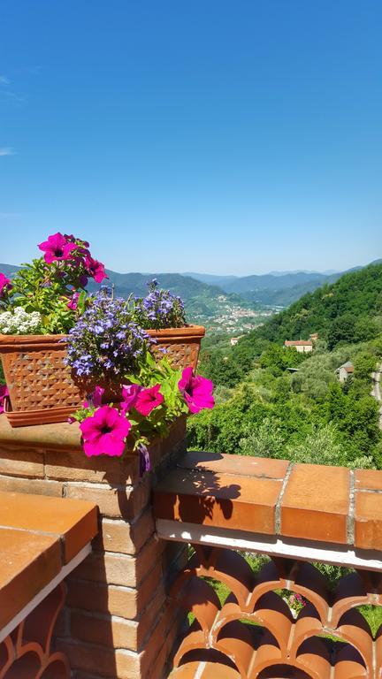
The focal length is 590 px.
What distance is the terracotta coping stone at (218, 500) from the camera at? Use feet. Answer in JSON.
Answer: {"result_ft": 4.0}
